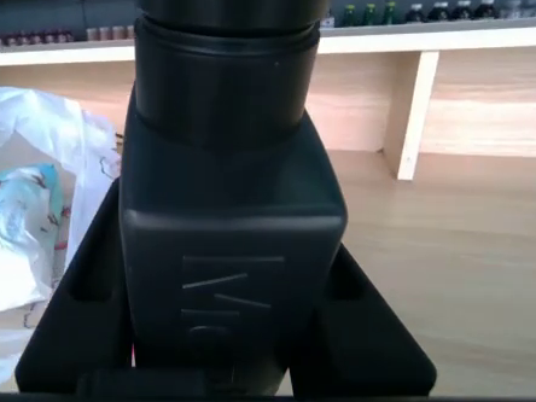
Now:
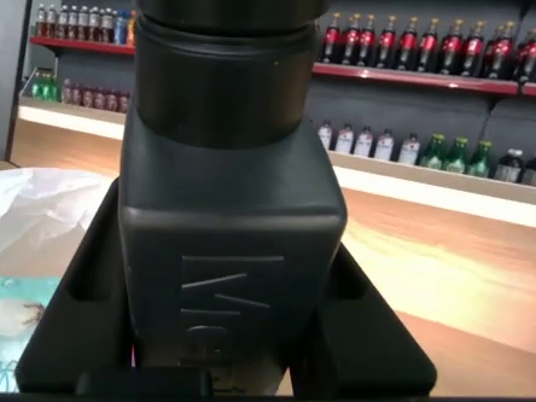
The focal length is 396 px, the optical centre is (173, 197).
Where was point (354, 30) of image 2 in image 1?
out of view
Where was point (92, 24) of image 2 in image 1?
out of view
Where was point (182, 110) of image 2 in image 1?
on the gripper
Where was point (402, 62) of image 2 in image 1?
out of view
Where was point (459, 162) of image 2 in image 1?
[367, 27]
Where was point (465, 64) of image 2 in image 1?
out of view
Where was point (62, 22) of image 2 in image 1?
out of view
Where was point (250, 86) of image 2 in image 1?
on the gripper
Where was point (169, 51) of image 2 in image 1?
on the gripper
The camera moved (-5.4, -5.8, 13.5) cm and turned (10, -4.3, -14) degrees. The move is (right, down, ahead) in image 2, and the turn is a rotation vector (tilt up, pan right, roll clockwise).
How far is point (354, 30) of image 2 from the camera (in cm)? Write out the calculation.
Same point in image 1: out of view, so can't triangulate
Depth ~ 168.9 cm
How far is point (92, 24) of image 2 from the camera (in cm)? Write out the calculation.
Same point in image 1: out of view, so can't triangulate
Depth ~ 215.4 cm
